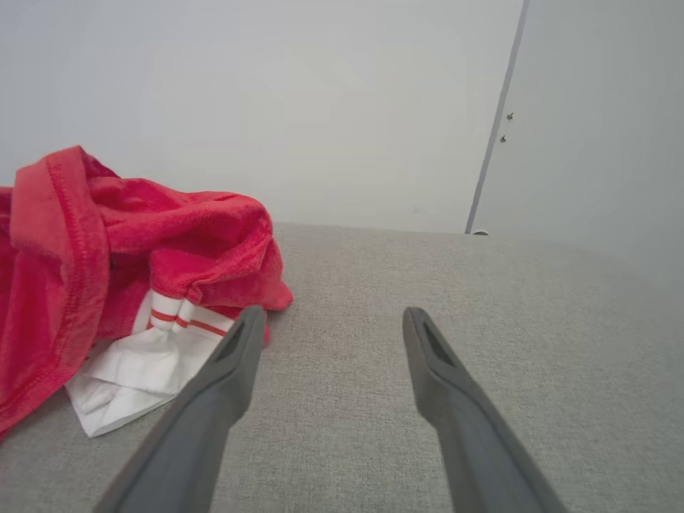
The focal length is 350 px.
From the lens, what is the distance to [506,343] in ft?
0.918

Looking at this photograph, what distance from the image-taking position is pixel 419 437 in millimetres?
208

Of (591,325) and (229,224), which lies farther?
(591,325)

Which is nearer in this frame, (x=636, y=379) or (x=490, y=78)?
(x=636, y=379)

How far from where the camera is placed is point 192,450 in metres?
0.066

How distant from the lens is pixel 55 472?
176mm

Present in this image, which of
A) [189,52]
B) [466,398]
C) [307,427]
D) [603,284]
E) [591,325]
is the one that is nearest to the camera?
[466,398]

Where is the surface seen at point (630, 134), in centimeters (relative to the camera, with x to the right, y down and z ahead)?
(49.3, -20.9, 60.6)

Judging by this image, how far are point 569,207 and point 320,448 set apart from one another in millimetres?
680

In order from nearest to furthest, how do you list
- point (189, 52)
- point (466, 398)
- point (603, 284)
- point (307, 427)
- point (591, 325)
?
1. point (466, 398)
2. point (307, 427)
3. point (591, 325)
4. point (603, 284)
5. point (189, 52)

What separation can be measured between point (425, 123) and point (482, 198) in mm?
197

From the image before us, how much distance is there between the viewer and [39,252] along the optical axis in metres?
0.156

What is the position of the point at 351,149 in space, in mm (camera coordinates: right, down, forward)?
(16, -178, 592)

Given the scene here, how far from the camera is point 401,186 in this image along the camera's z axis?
623 mm

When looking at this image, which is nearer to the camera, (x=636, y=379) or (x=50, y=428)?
(x=50, y=428)

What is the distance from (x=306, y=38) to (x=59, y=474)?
1.826ft

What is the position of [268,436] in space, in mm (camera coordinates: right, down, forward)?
(-42, 103, 201)

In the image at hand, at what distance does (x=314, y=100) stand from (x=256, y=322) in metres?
0.526

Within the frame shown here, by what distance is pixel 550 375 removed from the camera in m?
0.256

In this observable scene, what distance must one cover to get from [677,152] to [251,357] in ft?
2.728

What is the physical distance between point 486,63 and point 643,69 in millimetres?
268

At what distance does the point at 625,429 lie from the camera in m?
0.225

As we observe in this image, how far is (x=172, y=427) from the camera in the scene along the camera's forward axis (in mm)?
67
